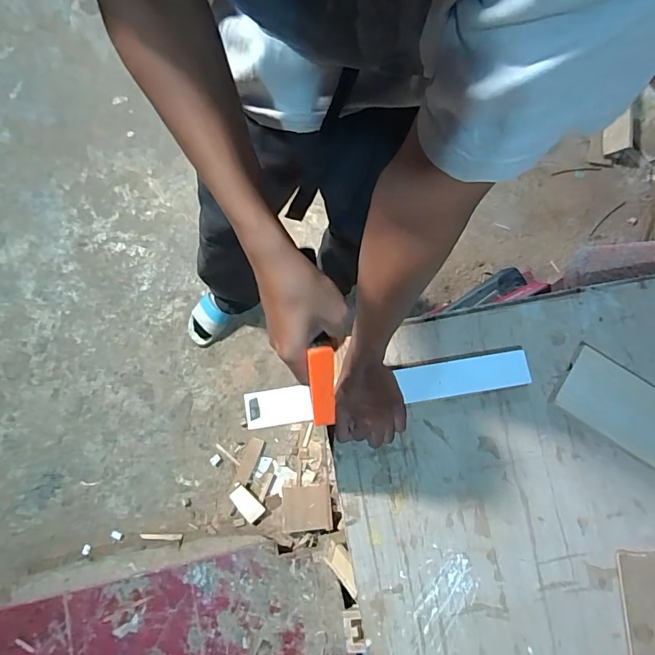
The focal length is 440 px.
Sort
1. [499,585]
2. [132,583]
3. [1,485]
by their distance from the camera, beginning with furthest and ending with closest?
[1,485] → [132,583] → [499,585]

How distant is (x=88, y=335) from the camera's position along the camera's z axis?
4.242 ft

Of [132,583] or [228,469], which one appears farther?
[228,469]

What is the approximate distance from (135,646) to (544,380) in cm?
109.2

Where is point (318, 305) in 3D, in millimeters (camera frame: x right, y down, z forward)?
(-7, -18, 364)

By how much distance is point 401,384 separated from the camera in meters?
0.598

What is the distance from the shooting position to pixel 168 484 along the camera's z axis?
121.5cm

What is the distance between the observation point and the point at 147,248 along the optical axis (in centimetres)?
134.7

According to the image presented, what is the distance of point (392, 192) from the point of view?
1.095 ft

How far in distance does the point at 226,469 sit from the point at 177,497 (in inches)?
5.86

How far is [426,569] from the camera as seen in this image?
22.50 inches

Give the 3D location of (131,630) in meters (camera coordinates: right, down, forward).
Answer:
(-0.462, 0.714, 1.035)

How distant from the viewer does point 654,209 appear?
138.8cm

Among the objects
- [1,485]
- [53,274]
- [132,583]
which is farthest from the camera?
[53,274]

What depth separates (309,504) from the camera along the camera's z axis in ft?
3.884

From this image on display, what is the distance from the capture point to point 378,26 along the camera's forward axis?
29.1 centimetres

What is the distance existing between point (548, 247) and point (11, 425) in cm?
167.5

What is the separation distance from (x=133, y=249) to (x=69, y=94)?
0.577m

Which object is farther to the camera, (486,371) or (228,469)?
(228,469)

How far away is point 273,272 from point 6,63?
170.1 cm

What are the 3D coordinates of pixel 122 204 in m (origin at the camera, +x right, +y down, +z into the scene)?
(-0.640, -0.385, 1.373)

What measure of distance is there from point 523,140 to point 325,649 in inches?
47.56
